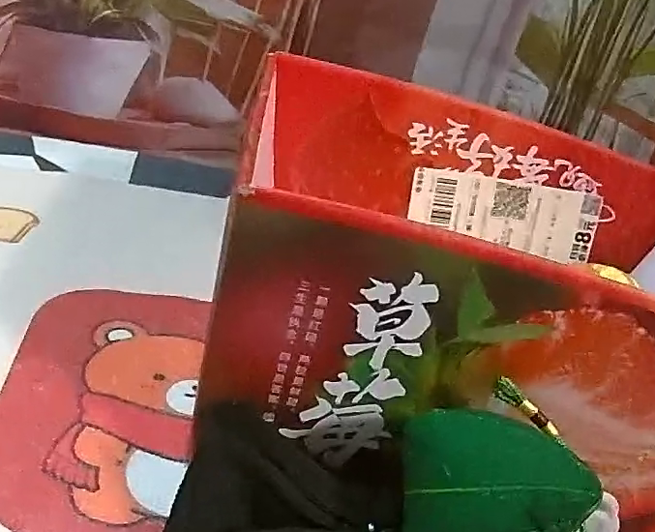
The estimated depth of pixel (x=302, y=17) from the camera is 67.1 cm.
Pixel (x=625, y=134) and pixel (x=403, y=259) differ in depth, and the closer of them is pixel (x=403, y=259).
Of pixel (x=457, y=294) and pixel (x=48, y=342), the one farther from the camera is pixel (x=48, y=342).
Pixel (x=112, y=22) lies at roughly 65.4 cm from the camera.
